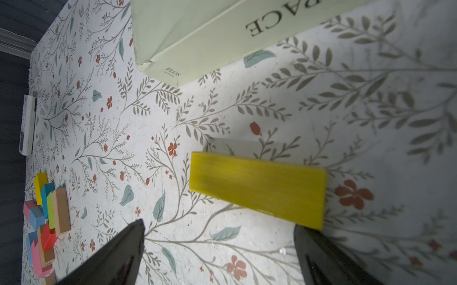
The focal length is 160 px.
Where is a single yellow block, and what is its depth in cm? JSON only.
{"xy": [257, 188], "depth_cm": 9.7}
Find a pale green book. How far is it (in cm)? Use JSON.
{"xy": [185, 31], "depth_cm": 9.9}
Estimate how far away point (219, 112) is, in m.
0.130
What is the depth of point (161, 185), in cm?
16.4
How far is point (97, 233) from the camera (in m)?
0.233
